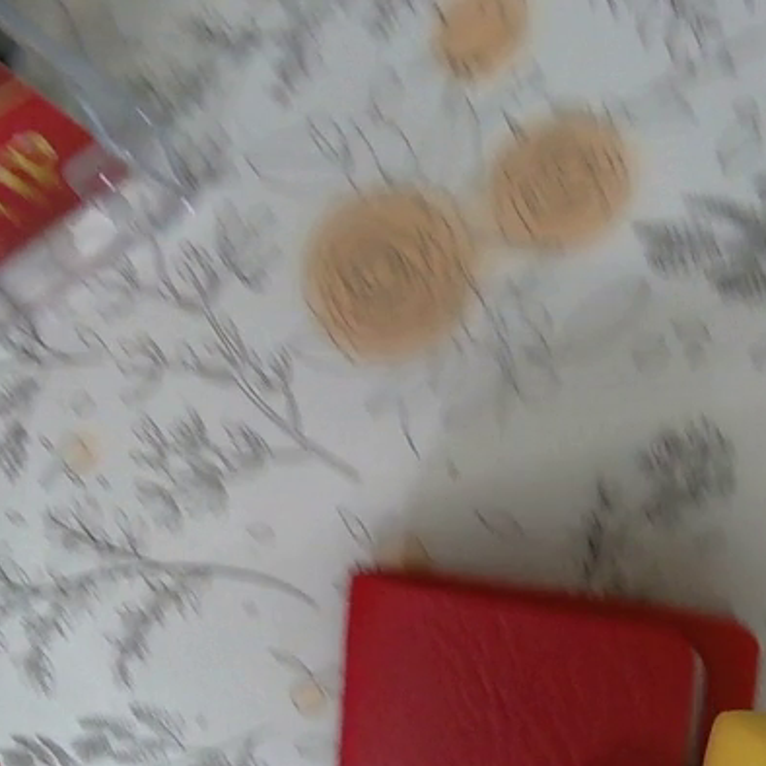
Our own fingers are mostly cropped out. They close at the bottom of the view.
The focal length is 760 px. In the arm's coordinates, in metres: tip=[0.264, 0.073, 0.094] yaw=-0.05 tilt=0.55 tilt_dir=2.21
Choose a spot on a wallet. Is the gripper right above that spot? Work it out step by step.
Wallet: at (525, 730)
Going straight down, the gripper lands at: (466, 632)
Gap right in the image ≈ 0.012 m
Gap up in the image ≈ -0.018 m
Image right, in the arm's axes = (cos(yaw), sin(yaw)) = (cos(-0.05), sin(-0.05)) = (0.999, -0.050)
Image up, in the arm's axes = (-sin(yaw), cos(yaw)) = (0.050, 0.999)
Move = gap right × image right + gap up × image up = 0.012 × (0.999, -0.050) + (-0.018) × (0.050, 0.999) = (0.011, -0.019) m
New position = tip + move = (0.264, 0.073) + (0.011, -0.019) = (0.275, 0.054) m
Length of the move = √(0.011² + (-0.019)²) = 0.022 m
Lined up (within 0.02 m)? 0.022 ≥ 0.02, so no
